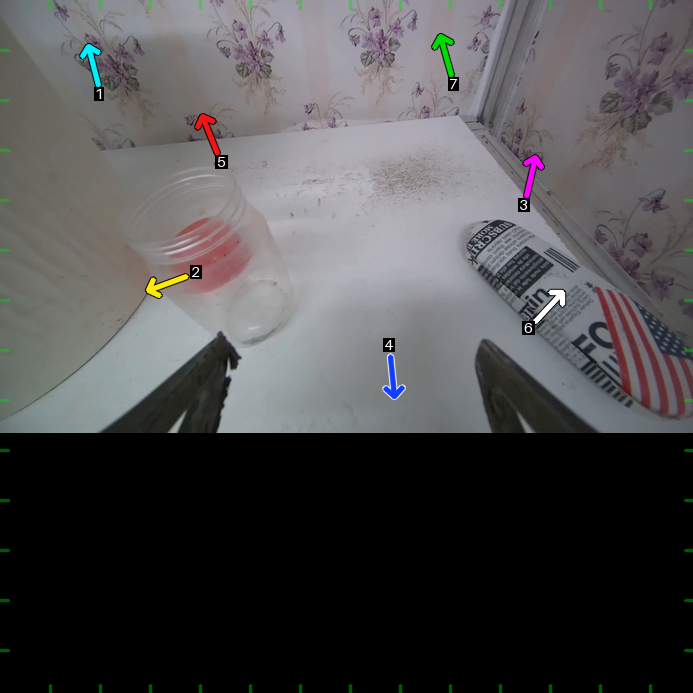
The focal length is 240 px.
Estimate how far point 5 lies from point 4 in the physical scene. 21.5in
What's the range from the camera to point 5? 19.2in
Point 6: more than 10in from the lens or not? no
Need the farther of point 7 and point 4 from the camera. point 7
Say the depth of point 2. 9.7in
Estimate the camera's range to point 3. 15.5in
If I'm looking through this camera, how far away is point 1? 16.0in
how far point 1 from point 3 29.9in
